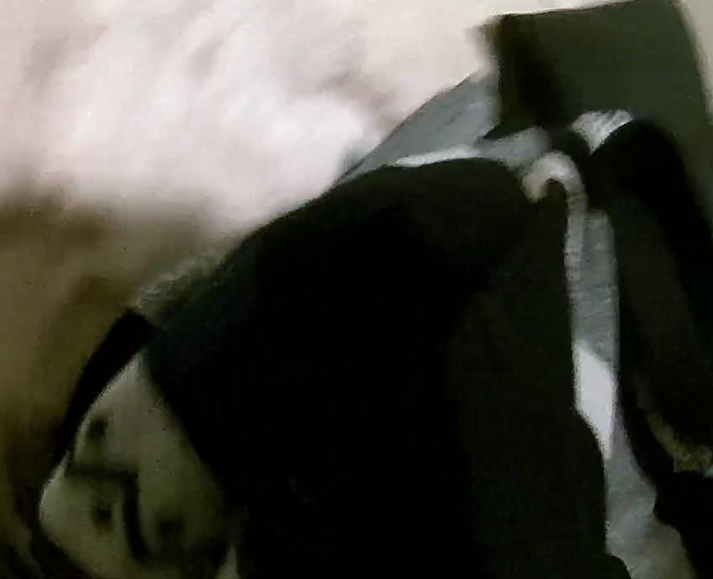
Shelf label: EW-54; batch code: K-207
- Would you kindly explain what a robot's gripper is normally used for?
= A gripper is normally used for grasping, holding and moving objects.
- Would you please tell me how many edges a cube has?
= Twelve edges
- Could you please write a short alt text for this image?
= A blurry, dim close-up of a large black shape with grey and white parts beside it, against a pale and brownish background.
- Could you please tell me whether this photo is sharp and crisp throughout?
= No, the photo is quite blurry.
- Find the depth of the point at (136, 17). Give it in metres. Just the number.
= 0.117
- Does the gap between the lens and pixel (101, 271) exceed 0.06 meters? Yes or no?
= yes
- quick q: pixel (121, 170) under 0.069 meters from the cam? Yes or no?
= no
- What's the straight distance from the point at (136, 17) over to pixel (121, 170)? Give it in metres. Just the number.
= 0.044
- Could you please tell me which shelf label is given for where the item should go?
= EW-54
